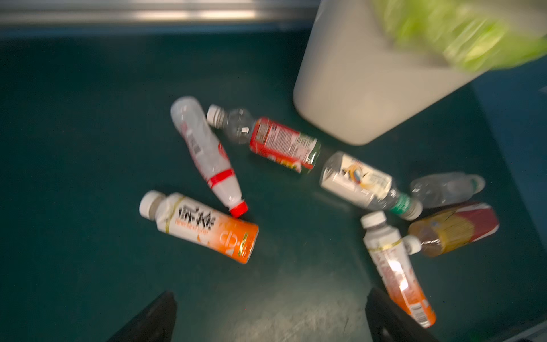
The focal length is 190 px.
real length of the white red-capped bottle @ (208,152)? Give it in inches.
8.2 inches.
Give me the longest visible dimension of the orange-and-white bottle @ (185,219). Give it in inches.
7.3 inches.
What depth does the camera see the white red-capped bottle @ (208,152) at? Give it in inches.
12.4 inches.
